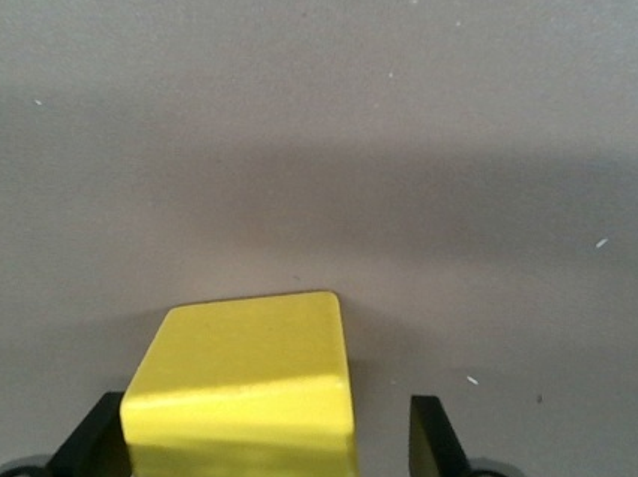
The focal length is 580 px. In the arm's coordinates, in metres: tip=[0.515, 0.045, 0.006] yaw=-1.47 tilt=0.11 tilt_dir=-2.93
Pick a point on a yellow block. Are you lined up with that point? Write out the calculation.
Yellow block: pixel (240, 423)
Spot straight below the gripper: (277, 419)
Gap right in the image ≈ -0.006 m
Gap up in the image ≈ 0.021 m
Image right, in the arm's axes = (cos(yaw), sin(yaw)) = (cos(-1.47), sin(-1.47)) = (0.101, -0.995)
Image up, in the arm's axes = (-sin(yaw), cos(yaw)) = (0.995, 0.101)
Move = gap right × image right + gap up × image up = -0.006 × (0.101, -0.995) + 0.021 × (0.995, 0.101) = (0.020, 0.008) m
Goal = tip + move = (0.515, 0.045) + (0.020, 0.008) = (0.535, 0.053) m
Length of the move = √(0.020² + 0.008²) = 0.022 m
Lined up (within 0.02 m)? 0.022 ≥ 0.02, so no
